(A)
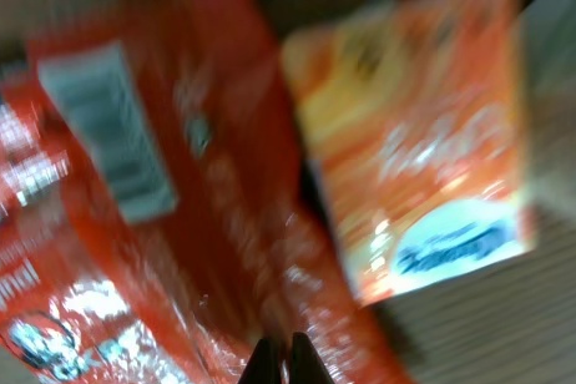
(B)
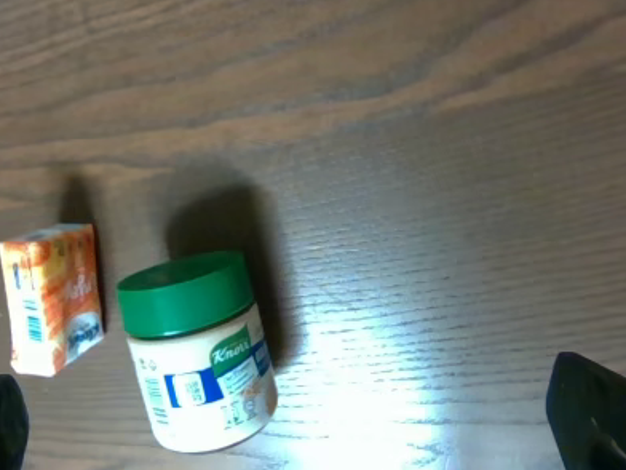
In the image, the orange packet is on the left.
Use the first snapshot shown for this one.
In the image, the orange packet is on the right.
